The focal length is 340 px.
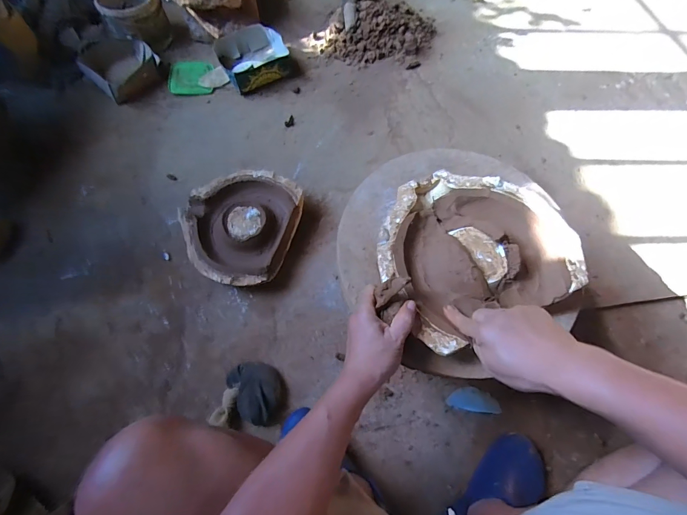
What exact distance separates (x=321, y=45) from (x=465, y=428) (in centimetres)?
119.1

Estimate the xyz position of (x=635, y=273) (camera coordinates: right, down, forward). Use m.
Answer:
(0.741, 0.042, 0.869)

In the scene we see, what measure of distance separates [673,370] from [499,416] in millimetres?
418

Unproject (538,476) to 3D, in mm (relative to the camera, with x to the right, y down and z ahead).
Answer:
(367, 412, 643)

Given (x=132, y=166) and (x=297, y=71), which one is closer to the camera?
(x=132, y=166)

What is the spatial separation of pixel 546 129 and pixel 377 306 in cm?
95.7

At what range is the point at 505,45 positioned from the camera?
1202mm

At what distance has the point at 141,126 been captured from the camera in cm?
100.5

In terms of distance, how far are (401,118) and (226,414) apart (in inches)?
35.70

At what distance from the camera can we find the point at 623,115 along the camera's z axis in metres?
1.071

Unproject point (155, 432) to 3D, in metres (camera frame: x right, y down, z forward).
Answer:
(-0.190, 0.177, 0.346)

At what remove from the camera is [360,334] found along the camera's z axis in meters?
0.437

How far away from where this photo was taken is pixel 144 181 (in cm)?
93.1

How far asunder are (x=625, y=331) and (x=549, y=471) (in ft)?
1.230

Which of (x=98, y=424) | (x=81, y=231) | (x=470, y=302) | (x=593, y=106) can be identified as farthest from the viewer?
(x=593, y=106)

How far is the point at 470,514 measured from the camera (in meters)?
0.577

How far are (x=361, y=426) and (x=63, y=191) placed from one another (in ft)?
3.131

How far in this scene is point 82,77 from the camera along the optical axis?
1047 millimetres

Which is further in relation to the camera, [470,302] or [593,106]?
[593,106]

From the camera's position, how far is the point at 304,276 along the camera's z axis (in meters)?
0.844

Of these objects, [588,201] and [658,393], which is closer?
[658,393]

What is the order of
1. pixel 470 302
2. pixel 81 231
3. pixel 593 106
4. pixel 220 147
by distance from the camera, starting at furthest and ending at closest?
pixel 593 106
pixel 220 147
pixel 81 231
pixel 470 302

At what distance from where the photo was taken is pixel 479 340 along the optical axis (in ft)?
1.339
